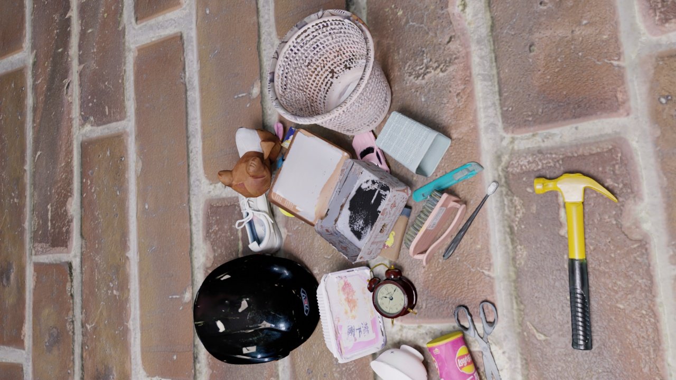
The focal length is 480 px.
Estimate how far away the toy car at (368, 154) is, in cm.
102.6
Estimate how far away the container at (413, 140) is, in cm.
95.8
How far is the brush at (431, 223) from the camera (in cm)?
93.9
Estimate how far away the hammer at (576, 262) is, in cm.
83.3
